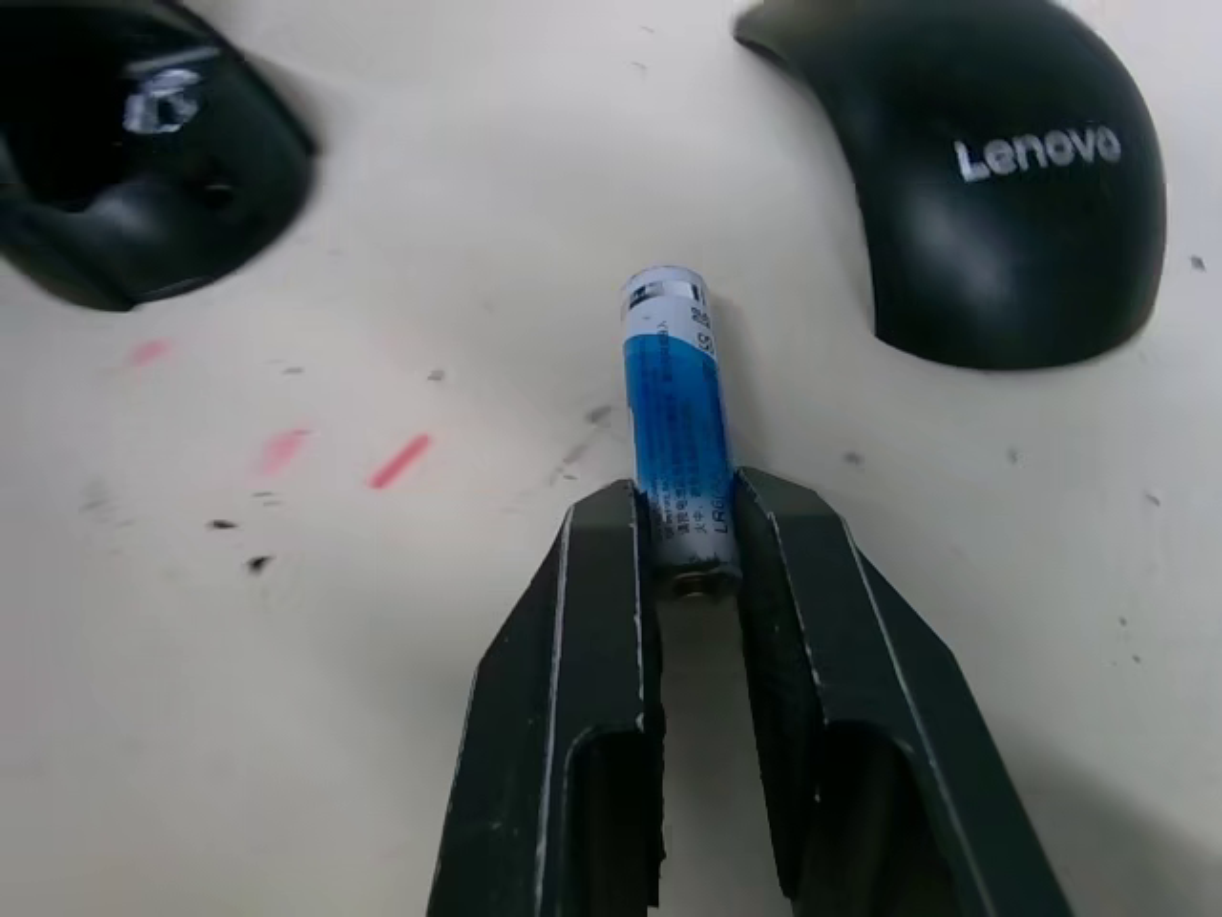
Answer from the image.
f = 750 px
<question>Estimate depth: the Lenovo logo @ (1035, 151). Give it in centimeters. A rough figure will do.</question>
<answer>12</answer>
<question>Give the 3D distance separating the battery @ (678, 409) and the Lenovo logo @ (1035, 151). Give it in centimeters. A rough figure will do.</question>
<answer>7</answer>
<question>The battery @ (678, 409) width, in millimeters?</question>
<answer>13</answer>
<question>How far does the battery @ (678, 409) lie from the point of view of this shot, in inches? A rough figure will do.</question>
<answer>4</answer>
